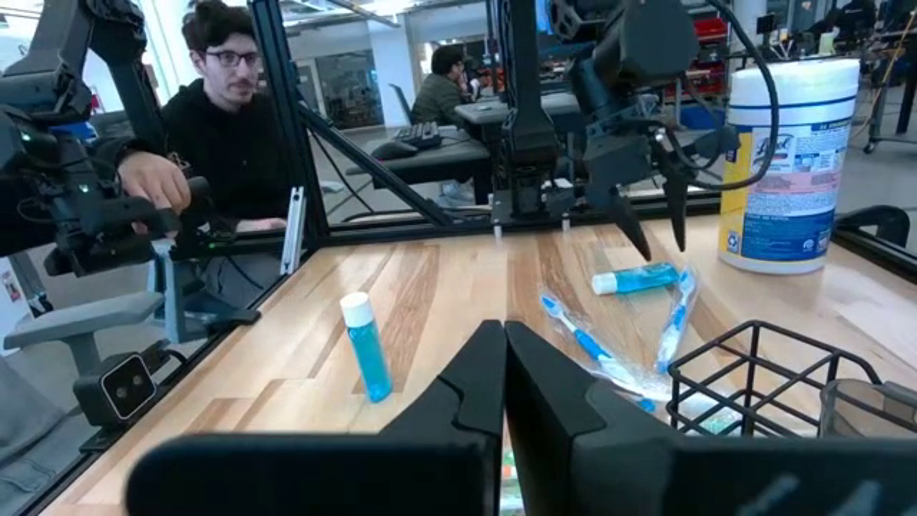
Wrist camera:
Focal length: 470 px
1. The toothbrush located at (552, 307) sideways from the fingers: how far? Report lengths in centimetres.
Right by 8.6 centimetres.
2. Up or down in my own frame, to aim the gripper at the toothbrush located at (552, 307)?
Down.
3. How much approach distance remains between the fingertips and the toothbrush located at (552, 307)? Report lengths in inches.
13.5 inches.
